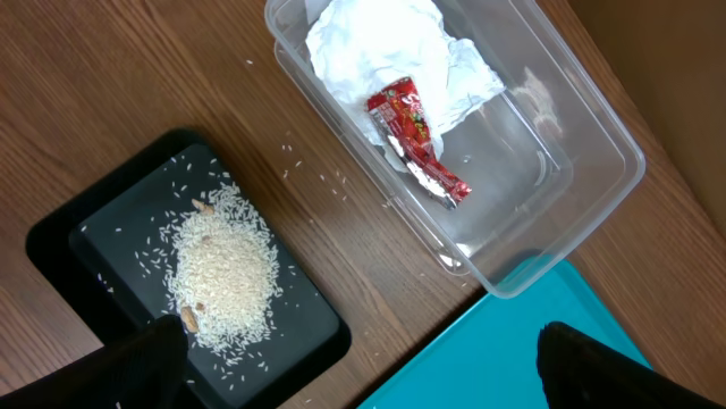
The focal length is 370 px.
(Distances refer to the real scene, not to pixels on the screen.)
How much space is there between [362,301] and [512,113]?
0.875 feet

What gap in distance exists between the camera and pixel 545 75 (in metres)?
0.351

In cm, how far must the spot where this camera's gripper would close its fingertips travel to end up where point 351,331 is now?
32.5

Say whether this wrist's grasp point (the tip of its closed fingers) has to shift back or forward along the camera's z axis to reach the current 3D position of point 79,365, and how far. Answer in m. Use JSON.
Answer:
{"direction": "back", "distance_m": 0.029}

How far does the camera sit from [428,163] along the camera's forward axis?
366 millimetres

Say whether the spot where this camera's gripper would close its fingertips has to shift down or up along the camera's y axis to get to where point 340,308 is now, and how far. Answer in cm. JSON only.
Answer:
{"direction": "down", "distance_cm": 7.7}

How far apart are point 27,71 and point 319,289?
35.6 cm

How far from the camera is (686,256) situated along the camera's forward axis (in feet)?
1.504

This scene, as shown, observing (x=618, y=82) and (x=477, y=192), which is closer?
(x=477, y=192)

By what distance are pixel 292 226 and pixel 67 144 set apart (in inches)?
9.18

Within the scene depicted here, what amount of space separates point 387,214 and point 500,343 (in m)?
0.202

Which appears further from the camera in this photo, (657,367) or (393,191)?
(657,367)

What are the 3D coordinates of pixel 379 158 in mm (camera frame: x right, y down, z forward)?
(13, -45, 345)

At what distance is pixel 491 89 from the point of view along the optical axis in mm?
388

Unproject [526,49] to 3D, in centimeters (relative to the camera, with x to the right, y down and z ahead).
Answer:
(15.6, -15.1, 35.3)

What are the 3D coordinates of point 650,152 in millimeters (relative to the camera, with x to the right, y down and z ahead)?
(350, -66, 447)

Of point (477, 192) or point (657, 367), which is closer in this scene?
point (477, 192)

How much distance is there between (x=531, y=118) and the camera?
407 millimetres

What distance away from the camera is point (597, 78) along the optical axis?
1.426 feet

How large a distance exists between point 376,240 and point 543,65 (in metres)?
0.238

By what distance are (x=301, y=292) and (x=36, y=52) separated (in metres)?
0.348

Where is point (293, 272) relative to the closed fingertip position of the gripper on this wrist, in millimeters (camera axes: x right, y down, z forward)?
(-75, 36, 295)

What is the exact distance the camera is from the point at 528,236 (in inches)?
16.56

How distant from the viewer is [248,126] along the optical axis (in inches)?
14.97

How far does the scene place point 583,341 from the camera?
0.079m
